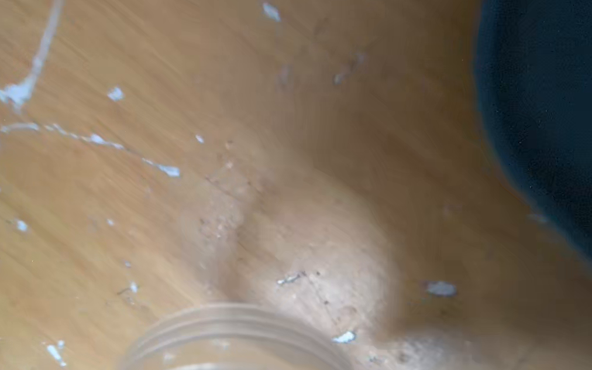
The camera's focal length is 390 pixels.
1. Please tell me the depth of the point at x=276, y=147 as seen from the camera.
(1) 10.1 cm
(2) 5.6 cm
(1)
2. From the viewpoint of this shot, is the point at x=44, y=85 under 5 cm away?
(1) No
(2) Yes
(1)
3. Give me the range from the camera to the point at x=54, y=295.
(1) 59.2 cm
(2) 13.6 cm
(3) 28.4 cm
(2)
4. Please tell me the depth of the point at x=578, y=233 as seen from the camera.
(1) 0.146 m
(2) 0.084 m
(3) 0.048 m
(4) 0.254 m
(2)
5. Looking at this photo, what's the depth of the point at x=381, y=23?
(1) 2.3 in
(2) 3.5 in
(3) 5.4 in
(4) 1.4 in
(2)
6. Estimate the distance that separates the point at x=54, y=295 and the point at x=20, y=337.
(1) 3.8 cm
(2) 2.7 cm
(1)
